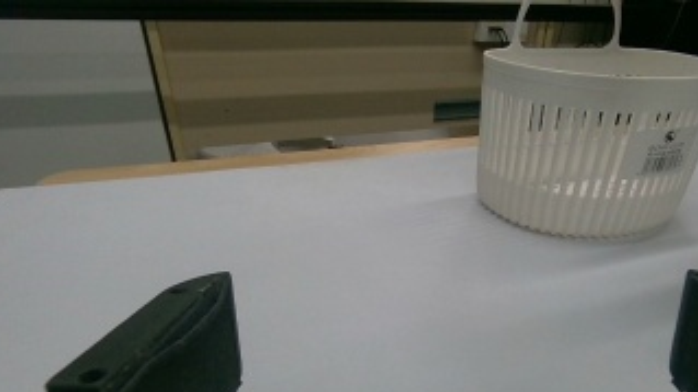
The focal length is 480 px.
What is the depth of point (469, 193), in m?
0.366
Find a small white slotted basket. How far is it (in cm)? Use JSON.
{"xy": [598, 114], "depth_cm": 26.0}
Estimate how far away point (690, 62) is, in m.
0.333
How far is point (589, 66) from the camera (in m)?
0.358
